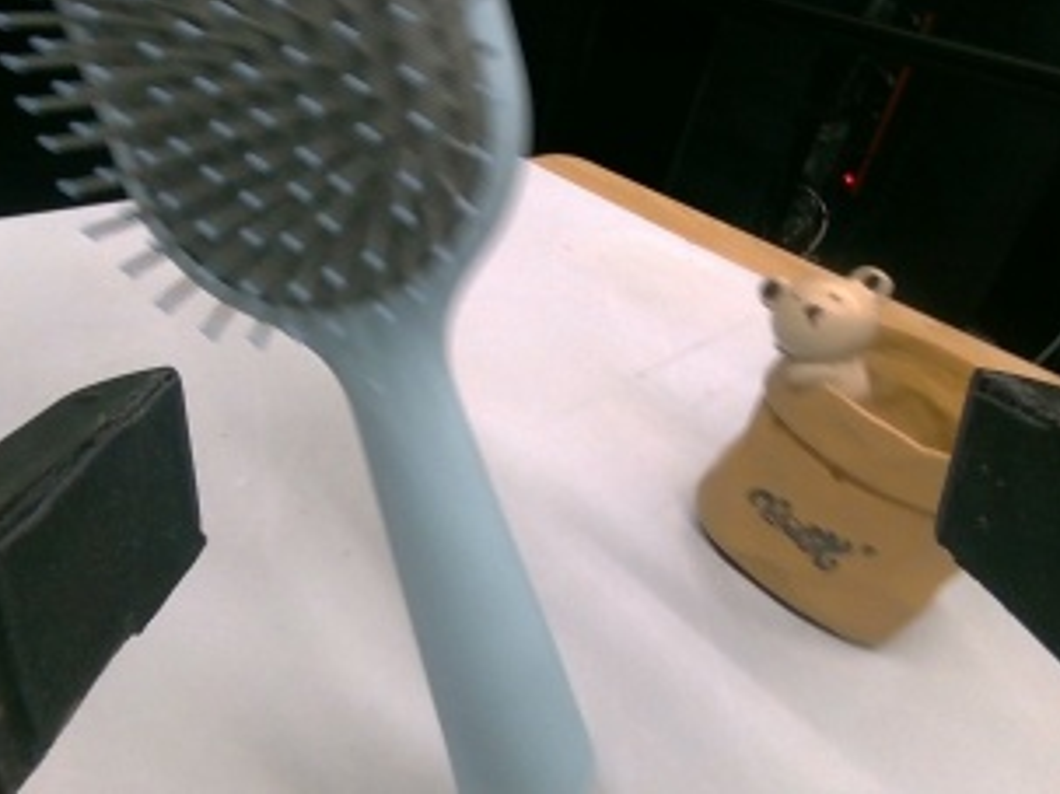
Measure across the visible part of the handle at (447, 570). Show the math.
Physical size ≈ 2.3 cm
Edge pixels: (402, 584), (516, 551)
Size in pixels = √((516 − 402)² + (584 − 551)²) = 119 px
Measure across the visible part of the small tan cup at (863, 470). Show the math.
Physical size ≈ 9.6 cm
Edge pixels: (780, 600), (941, 350)
Size in pixels = √((941 − 780)² + (600 − 350)²) = 297 px
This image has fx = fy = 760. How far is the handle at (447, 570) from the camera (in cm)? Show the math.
Depth = focal length × physical size / size in pixels = 760 × 2.3 / 119 = 14.7 cm
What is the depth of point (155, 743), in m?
0.183
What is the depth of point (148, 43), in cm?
12.2
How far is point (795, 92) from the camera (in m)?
1.399
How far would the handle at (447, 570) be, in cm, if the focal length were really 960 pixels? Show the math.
Depth = focal length × physical size / size in pixels = 960 × 2.3 / 119 = 18.6 cm
